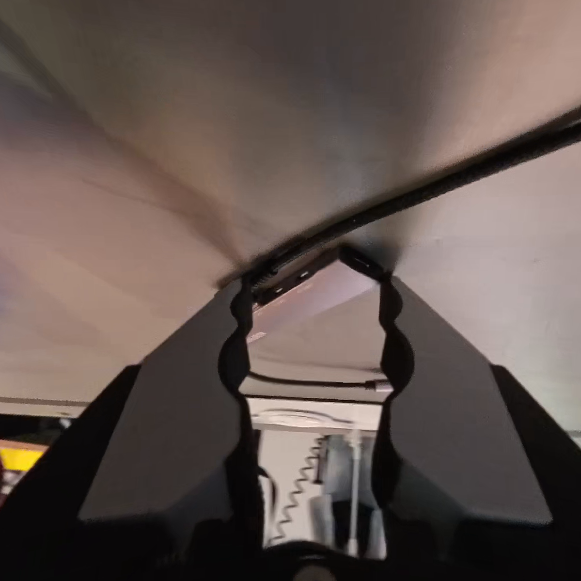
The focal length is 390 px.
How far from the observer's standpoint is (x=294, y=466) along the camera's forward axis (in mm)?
2669

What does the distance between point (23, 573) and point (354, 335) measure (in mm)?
185

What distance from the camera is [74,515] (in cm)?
6.1

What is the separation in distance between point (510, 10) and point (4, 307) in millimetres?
267

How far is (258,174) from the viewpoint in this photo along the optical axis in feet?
0.379

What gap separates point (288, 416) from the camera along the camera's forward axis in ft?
1.520

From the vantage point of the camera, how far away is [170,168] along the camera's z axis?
0.117 meters

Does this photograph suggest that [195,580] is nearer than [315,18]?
Yes

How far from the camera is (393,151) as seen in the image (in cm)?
10.2

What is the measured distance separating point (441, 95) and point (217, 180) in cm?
6.4

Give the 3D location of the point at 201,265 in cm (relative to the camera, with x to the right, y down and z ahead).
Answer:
(-3.6, -0.9, 16.7)

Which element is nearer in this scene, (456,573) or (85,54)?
(456,573)

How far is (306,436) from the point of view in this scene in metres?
4.463

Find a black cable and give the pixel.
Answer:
[505, 159]

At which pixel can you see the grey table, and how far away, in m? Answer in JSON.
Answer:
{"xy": [305, 31], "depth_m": 0.079}

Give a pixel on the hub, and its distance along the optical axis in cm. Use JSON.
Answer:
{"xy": [307, 290], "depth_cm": 13.9}

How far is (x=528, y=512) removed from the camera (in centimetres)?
5.7

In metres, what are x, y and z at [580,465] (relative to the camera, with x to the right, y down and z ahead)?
(0.051, 0.031, 0.063)

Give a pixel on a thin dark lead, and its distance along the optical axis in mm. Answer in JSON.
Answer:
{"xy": [307, 383], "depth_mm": 325}

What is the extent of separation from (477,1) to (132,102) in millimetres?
76
